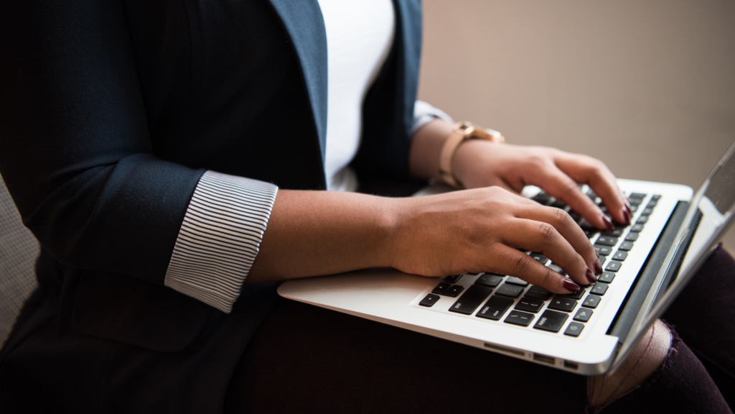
Tell me how far into the scene the striped shirt cuff @ 219,237 sits, measured from the camera. No need to be exact. Spell it out.
Answer:
thirty-eight centimetres
Find which of the laptop keyboard and the surface at 359,272 lies farther from the camera.
Answer:
the surface at 359,272
Find the depth of the keyboard key @ 470,300. No need to be exact. Spell it out.
Answer:
thirty-six centimetres
Tell me how far into the scene the surface at 99,169 sits, measured from the camera. No need to be exact. Spell it out.
Answer:
thirty-eight centimetres
Distance from the striped shirt cuff @ 219,237 to the keyboard key @ 470,300? No need to be exact. Spell it out.
Answer:
eighteen centimetres
how far is it the laptop keyboard @ 537,297 to the surface at 359,272
No need to be exact. Spell it out.
Answer:
fourteen centimetres
